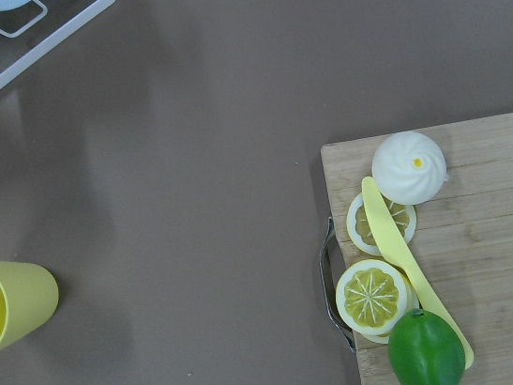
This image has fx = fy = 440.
I'd like to know the width of the bun. Report lengths in centimeters. Round it.
=> My estimate is 6 cm.
